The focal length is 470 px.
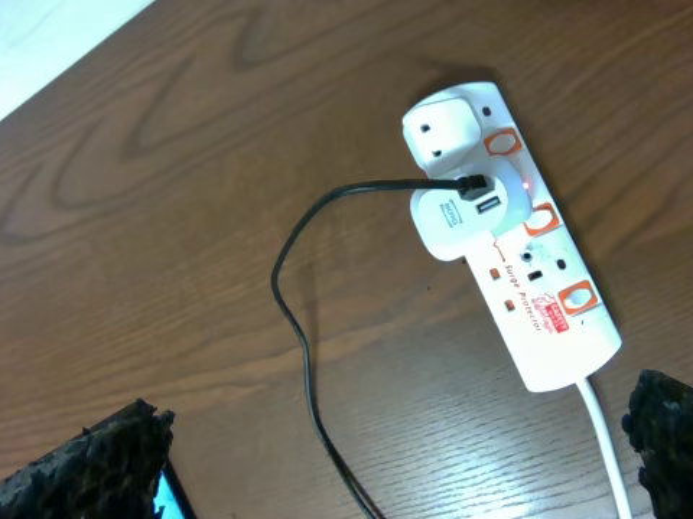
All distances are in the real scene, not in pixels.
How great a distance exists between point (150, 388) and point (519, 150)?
379 mm

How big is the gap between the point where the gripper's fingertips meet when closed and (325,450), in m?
0.309

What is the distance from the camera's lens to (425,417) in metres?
0.346

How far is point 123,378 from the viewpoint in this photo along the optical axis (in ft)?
1.501

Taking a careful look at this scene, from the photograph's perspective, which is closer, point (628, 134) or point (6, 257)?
point (628, 134)

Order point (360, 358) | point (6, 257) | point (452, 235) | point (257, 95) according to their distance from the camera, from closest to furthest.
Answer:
point (452, 235) < point (360, 358) < point (257, 95) < point (6, 257)

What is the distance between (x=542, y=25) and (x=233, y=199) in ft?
0.881

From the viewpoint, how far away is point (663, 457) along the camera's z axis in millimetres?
73

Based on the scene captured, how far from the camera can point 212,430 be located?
0.421 meters

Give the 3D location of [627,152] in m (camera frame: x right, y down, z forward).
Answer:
(0.181, -0.069, 0.288)

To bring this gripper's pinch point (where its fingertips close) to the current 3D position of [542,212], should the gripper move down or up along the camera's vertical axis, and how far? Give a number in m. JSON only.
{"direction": "up", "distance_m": 0.064}

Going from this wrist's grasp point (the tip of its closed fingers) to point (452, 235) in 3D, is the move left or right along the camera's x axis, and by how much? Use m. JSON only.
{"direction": "right", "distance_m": 0.057}

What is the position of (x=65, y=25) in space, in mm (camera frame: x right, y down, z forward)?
(-241, -202, 415)

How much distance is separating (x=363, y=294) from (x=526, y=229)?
0.433ft

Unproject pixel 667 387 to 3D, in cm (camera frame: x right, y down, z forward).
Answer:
(5.7, 2.2, 7.8)

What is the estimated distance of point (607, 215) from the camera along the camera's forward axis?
0.294m

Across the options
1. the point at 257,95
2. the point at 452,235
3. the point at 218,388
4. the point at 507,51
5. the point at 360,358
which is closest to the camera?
the point at 452,235

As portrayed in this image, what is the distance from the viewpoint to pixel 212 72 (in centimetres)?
40.4

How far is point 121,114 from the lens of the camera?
443mm

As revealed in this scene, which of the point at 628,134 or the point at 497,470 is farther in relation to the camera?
the point at 497,470

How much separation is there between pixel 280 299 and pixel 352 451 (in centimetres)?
13.4

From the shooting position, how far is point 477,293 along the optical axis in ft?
1.075

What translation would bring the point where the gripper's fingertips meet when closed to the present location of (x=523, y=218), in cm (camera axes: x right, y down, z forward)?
(9.7, -5.8, 17.2)

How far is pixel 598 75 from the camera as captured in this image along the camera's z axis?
29.2 centimetres

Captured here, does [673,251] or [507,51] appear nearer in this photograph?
[673,251]

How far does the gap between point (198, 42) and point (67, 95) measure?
15.7 centimetres

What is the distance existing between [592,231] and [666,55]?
11.7cm
